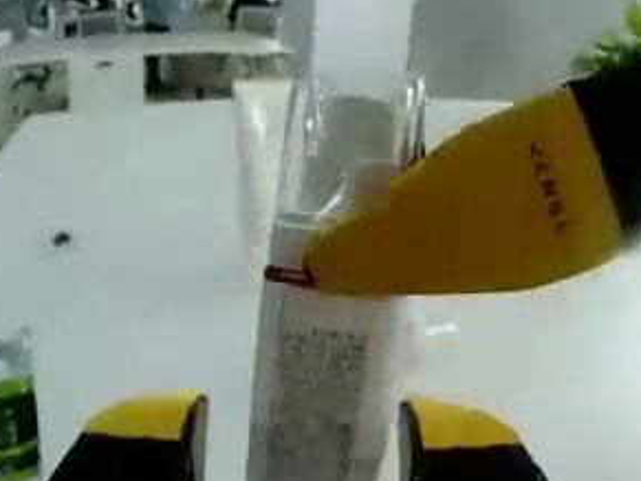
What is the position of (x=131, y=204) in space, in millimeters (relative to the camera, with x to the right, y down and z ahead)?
(-246, -43, 571)

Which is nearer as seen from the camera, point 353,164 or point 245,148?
point 353,164

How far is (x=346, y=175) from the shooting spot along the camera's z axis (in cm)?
8.0

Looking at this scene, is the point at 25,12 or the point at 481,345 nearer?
the point at 481,345

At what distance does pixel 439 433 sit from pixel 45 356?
33.7cm

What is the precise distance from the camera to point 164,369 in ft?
1.088

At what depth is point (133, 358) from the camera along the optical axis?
0.337m

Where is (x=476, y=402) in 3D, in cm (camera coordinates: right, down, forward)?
(11.6, 12.3, 32.3)

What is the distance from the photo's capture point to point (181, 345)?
1.172 feet

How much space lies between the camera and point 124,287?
1.365 feet

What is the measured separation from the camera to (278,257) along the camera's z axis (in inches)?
3.30

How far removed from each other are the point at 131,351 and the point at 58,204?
32.2 cm

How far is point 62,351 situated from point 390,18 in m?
2.780

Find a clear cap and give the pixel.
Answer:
(351,129)

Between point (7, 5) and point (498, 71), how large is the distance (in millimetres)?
5233

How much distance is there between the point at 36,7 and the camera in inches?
162.46

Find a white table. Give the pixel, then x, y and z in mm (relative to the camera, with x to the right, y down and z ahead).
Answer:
(131, 274), at (-186, 37, 435)

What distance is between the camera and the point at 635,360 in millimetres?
354
